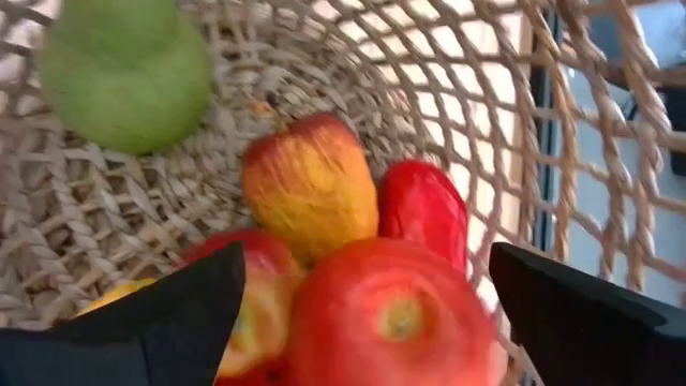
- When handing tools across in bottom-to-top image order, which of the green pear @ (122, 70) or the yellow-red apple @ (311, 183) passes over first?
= the yellow-red apple
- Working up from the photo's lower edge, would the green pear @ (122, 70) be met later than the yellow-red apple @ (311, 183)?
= yes
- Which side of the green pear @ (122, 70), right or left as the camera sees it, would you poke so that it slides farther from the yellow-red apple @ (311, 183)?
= right
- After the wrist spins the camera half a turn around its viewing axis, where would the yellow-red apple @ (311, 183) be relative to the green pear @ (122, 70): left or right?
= left
